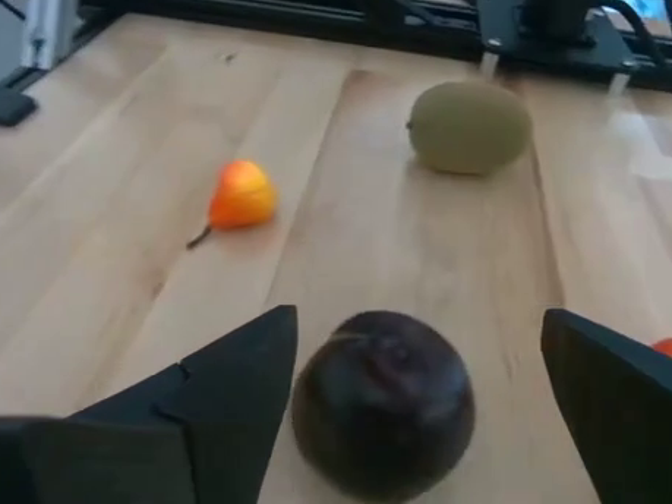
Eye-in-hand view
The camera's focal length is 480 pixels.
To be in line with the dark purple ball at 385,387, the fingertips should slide 10 millimeters to the left.
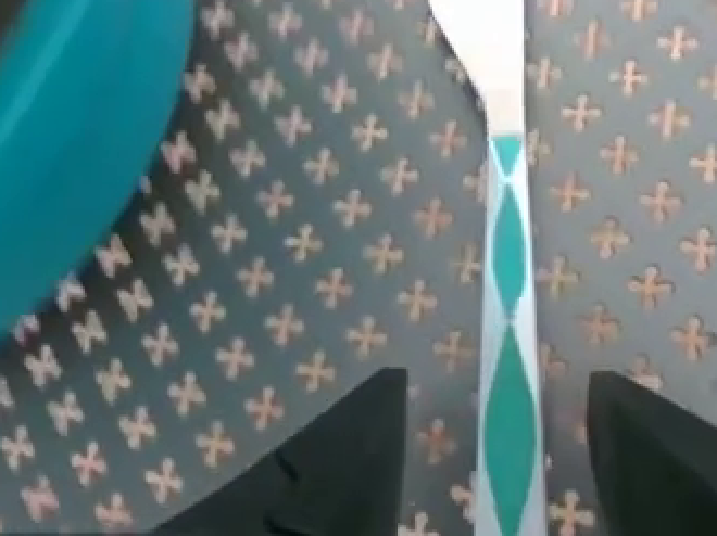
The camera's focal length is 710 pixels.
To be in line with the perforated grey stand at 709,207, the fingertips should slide 36 millimeters to the right.
